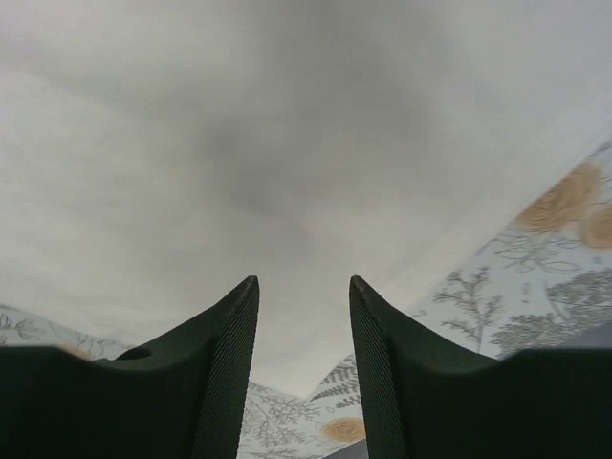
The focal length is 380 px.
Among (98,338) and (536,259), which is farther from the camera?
(98,338)

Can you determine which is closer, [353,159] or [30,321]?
[353,159]

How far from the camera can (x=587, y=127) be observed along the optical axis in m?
0.155

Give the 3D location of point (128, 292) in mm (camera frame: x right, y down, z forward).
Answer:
(-101, 33, 212)

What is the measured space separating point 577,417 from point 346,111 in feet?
0.449

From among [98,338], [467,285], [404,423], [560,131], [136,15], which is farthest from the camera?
[98,338]

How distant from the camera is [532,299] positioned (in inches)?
8.56

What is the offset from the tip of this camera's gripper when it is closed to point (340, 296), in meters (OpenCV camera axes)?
(0.021, 0.017, 0.066)

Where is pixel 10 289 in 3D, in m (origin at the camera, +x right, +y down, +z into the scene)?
(-0.167, 0.031, 0.210)

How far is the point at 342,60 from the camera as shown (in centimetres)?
13.9

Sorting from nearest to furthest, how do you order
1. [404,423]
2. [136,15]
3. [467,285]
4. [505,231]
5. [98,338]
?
1. [404,423]
2. [136,15]
3. [505,231]
4. [467,285]
5. [98,338]

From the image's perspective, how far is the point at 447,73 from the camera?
0.142 meters

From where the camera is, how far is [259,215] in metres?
0.181

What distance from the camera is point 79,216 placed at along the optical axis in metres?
0.180

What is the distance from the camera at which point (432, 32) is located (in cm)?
13.3

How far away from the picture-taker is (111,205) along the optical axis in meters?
0.176

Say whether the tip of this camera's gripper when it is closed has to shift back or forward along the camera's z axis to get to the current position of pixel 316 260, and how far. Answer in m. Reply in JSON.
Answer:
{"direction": "forward", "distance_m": 0.049}

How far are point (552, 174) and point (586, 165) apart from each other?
0.048 ft

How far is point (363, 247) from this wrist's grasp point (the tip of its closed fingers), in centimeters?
5.5

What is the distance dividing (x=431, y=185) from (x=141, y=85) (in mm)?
129

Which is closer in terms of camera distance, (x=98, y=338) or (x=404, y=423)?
(x=404, y=423)

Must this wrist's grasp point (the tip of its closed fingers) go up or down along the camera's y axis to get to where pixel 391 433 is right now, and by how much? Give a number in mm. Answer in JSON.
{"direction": "down", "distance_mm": 19}

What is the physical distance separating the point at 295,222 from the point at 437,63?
91mm

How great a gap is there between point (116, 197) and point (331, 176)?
0.100 metres

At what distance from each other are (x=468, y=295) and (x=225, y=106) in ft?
0.544

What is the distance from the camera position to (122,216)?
18.1 centimetres

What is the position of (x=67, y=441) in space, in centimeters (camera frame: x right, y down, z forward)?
(-2.3, 2.0, 3.6)
